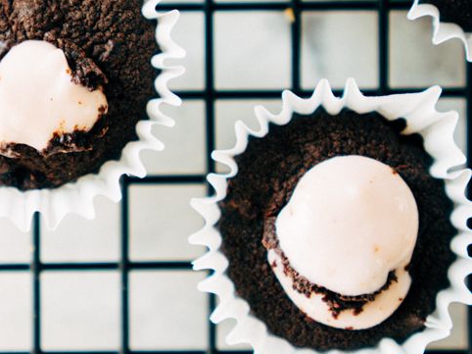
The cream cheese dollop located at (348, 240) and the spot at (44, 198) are 0.05 metres apart.
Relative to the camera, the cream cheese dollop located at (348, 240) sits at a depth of 0.21 metres.
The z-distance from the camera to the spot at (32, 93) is 0.21 metres.
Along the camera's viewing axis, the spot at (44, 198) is 0.23 metres out.
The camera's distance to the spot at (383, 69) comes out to 0.24 metres.
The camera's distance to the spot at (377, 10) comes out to 0.25 metres.
